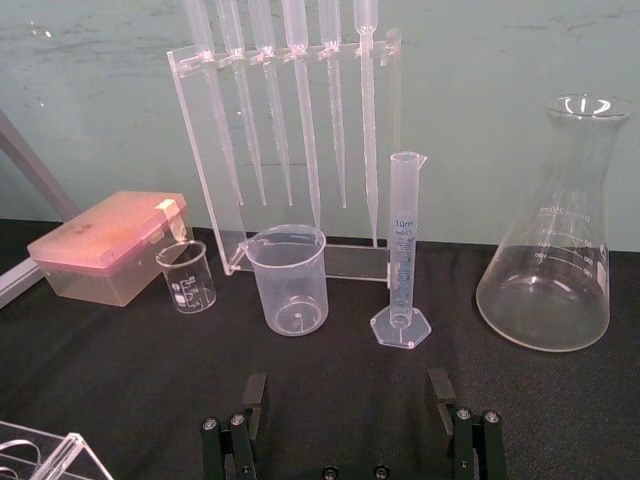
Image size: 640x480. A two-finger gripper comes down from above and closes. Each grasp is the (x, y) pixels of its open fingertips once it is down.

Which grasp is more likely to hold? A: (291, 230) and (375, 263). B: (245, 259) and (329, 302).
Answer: B

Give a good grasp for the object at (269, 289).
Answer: [[237, 284], [341, 266]]

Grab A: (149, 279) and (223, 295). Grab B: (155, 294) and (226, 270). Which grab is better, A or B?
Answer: A

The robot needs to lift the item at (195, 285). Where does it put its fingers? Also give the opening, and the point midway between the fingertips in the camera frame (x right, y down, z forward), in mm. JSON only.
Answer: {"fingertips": [[160, 275], [222, 289]], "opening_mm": 66, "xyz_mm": [-112, 30, 329]}

